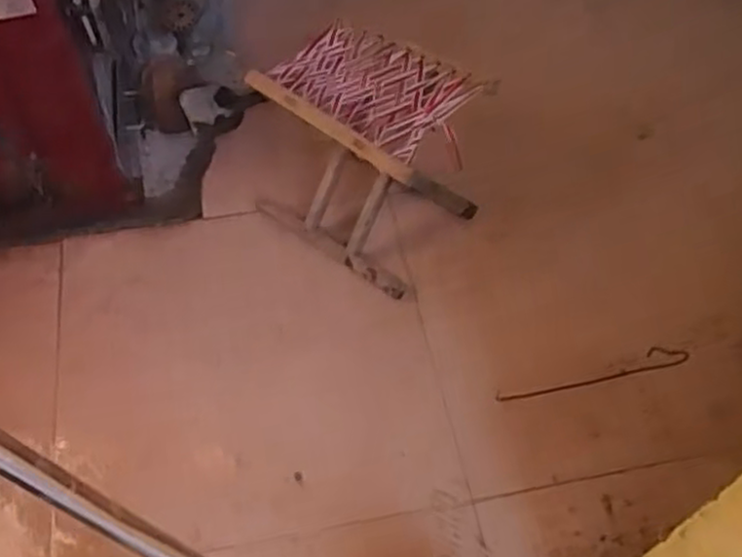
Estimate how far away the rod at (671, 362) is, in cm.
123.5
